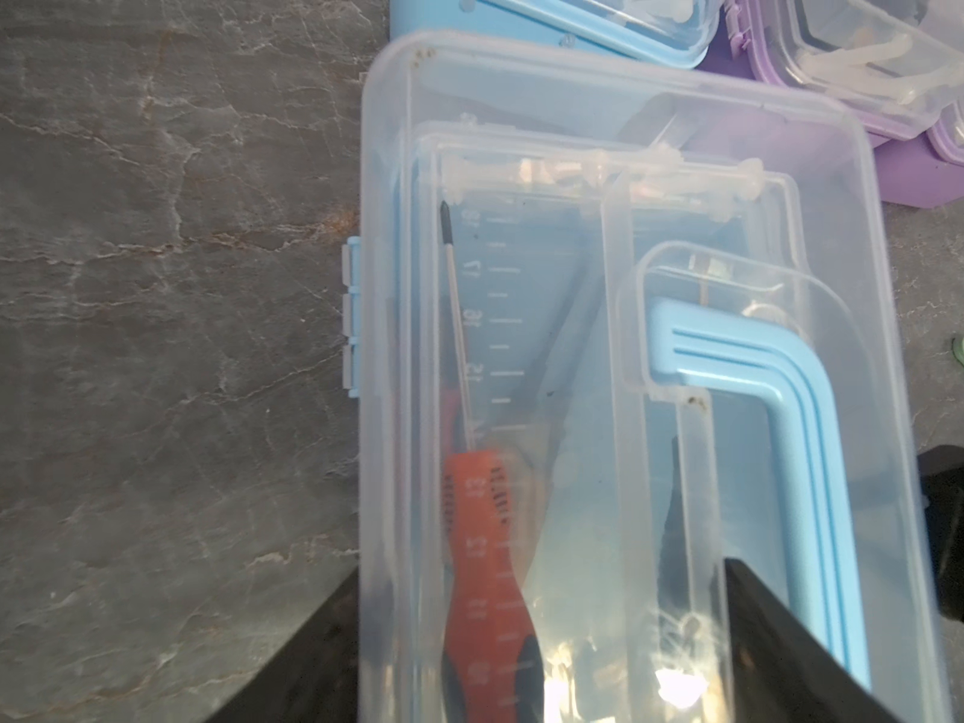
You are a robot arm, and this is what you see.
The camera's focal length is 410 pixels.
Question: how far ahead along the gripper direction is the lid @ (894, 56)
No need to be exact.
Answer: About 8 in.

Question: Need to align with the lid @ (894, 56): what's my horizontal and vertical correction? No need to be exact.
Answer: Right 8 in, up 5 in.

